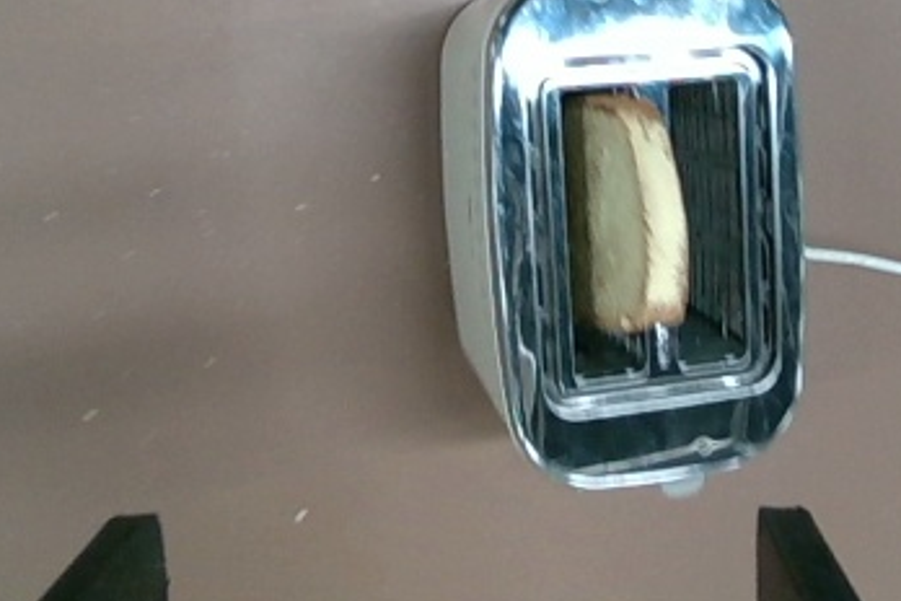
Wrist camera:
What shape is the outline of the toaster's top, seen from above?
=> A rectangle with rounded corners
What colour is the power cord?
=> The cord is white.
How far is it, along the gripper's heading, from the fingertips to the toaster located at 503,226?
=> 0.293 m
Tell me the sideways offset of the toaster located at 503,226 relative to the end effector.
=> Right 0.002 m
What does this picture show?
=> A toaster with a shiny metal top stands on a brown surface with a piece of bread in it, and two dark gripper fingers show at the bottom edge.
